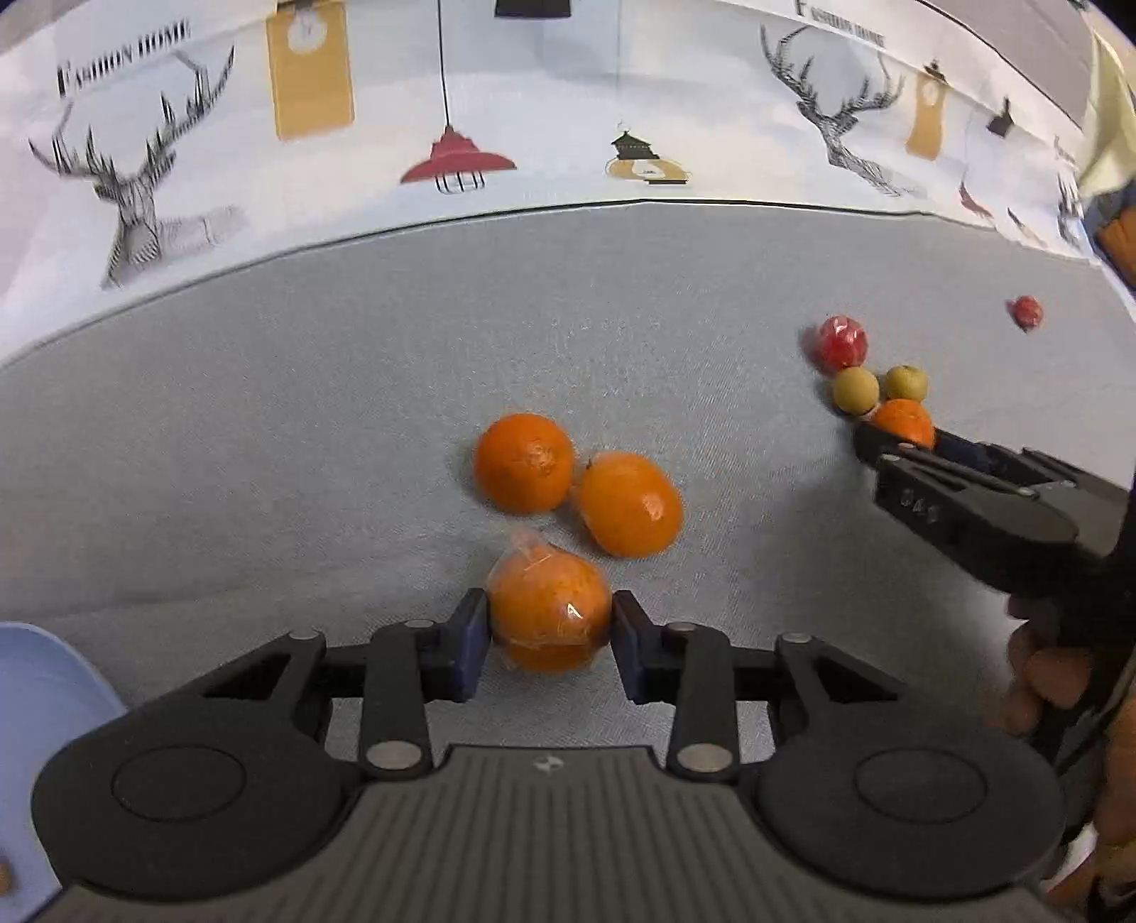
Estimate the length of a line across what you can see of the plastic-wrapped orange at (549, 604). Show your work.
True span ≈ 3.6 cm
Edge pixels: (549, 544), (549, 672)
Span in pixels = 672 − 544 = 128 px
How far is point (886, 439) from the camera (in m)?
0.209
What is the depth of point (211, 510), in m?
0.189
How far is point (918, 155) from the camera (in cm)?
40.5
